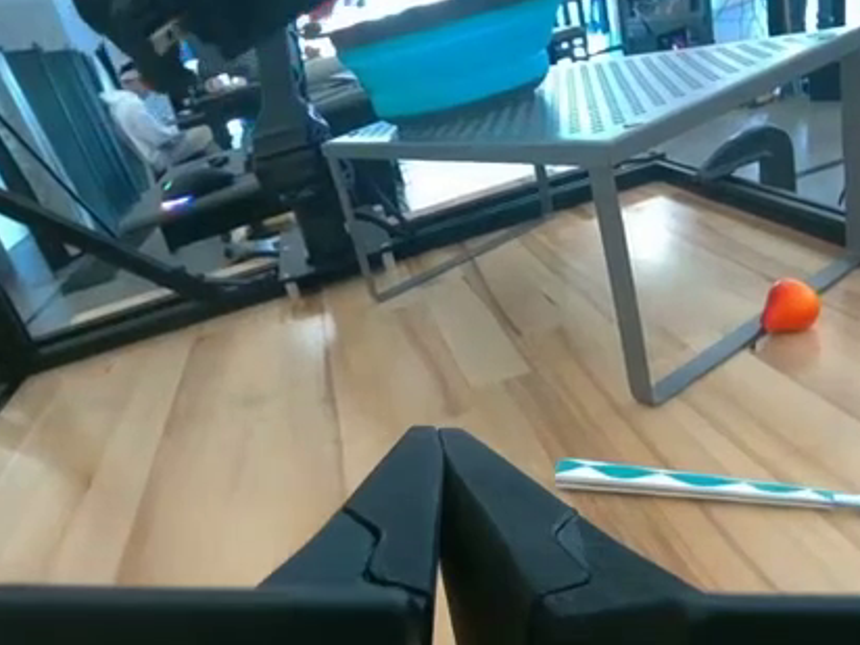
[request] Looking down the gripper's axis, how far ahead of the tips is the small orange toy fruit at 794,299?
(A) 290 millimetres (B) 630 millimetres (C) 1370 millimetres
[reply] (A) 290 millimetres
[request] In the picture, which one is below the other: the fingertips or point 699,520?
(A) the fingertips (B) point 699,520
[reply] (B) point 699,520
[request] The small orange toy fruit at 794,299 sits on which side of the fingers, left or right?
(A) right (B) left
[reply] (A) right
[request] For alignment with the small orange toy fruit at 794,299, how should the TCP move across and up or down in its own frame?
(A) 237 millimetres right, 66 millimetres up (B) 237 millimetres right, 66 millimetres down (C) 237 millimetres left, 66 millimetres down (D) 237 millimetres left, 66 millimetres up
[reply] (B) 237 millimetres right, 66 millimetres down
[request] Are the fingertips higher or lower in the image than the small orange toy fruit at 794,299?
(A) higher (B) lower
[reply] (B) lower
